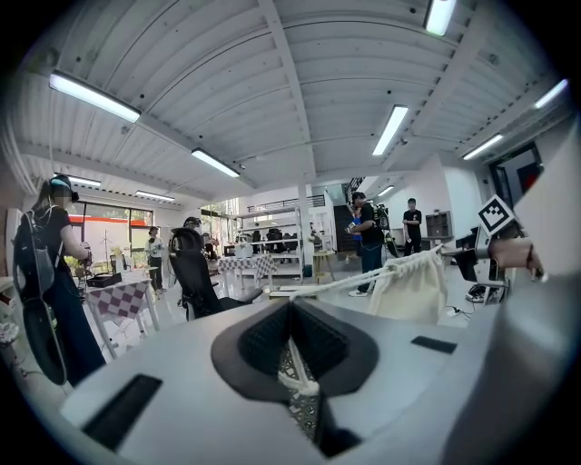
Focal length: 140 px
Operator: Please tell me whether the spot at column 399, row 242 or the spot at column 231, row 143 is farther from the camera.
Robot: spot at column 399, row 242
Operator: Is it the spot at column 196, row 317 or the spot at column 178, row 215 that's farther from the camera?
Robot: spot at column 178, row 215
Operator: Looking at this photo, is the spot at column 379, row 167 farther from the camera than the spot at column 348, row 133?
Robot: yes
